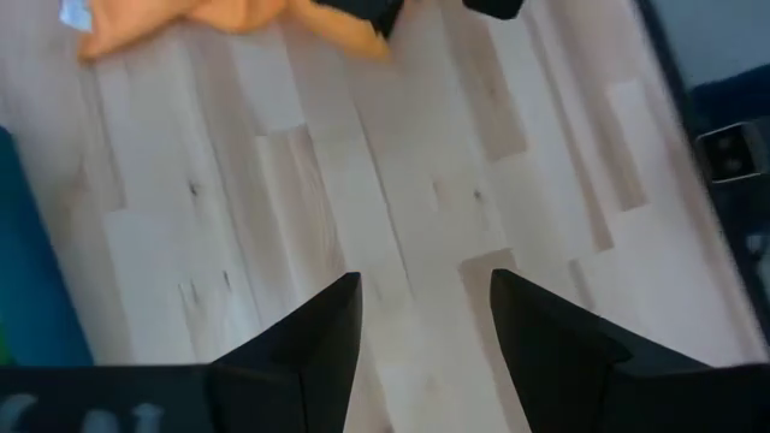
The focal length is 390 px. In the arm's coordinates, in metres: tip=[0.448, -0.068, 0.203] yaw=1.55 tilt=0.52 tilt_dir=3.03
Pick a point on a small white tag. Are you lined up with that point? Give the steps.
Small white tag: pixel (73, 19)
Where the gripper would land: (389, 287)
Offset right in the image ~ -0.251 m
Offset up in the image ~ 0.209 m
Image right, in the arm's axes = (cos(yaw), sin(yaw)) = (cos(1.55), sin(1.55)) = (0.021, 1.000)
Image up, in the arm's axes = (-sin(yaw), cos(yaw)) = (-1.000, 0.021)
Move = offset right * image right + offset up * image up = -0.251 * (0.021, 1.000) + 0.209 * (-1.000, 0.021) = (-0.214, -0.247) m
Target = tip + move = (0.448, -0.068) + (-0.214, -0.247) = (0.234, -0.315) m
Distance to move = sqrt((-0.214)**2 + (-0.247)**2) = 0.327 m
Lined up (within 0.02 m)? 0.327 >= 0.02, so no
